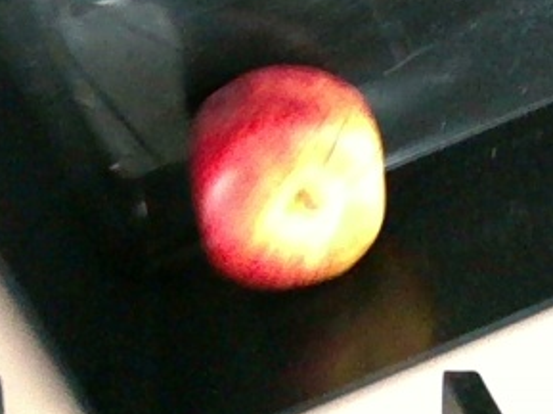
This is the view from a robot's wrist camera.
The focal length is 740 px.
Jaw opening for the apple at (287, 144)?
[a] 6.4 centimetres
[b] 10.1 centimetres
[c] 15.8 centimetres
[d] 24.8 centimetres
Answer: a
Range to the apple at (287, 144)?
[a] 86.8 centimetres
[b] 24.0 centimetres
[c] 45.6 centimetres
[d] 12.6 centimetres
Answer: b
